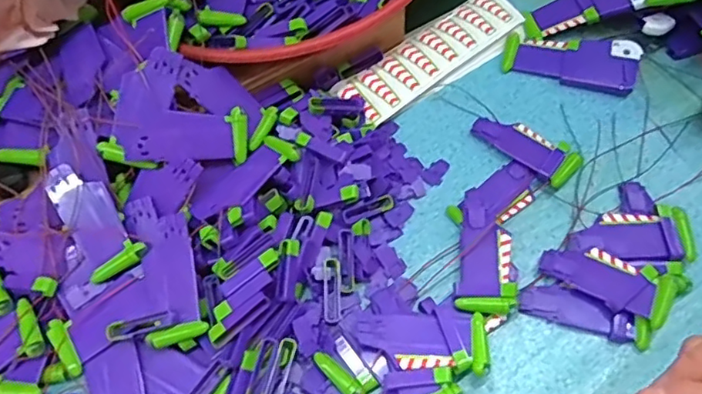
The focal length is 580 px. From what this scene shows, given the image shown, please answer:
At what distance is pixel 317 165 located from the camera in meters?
0.463

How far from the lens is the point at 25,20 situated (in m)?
0.433

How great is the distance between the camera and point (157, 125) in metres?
0.426

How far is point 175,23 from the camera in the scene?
44.3 cm

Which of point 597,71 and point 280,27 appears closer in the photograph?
point 280,27

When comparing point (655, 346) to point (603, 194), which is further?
point (603, 194)

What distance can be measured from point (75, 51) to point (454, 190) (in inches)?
12.70

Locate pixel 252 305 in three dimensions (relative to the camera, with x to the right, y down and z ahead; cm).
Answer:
(-6.8, 7.4, 40.6)

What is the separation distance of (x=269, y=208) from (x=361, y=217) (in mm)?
72

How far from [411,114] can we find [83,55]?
0.902 feet

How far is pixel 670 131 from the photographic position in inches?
19.38

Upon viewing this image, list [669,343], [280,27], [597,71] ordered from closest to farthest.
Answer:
[669,343]
[280,27]
[597,71]

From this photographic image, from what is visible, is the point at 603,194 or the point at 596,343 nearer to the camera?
the point at 596,343

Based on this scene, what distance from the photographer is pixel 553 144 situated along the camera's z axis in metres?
0.496

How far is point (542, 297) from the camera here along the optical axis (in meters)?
0.430

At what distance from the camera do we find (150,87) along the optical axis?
1.391 ft

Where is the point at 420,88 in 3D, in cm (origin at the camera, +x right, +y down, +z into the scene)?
(6.3, -9.8, 51.5)

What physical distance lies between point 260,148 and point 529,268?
23.2 cm

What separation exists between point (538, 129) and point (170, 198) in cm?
31.5

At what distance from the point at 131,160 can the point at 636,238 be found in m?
0.383

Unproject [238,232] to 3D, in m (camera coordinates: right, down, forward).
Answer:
(-0.083, 0.025, 0.431)

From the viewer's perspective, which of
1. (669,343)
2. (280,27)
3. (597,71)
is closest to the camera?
(669,343)

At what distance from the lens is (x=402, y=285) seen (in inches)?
17.29
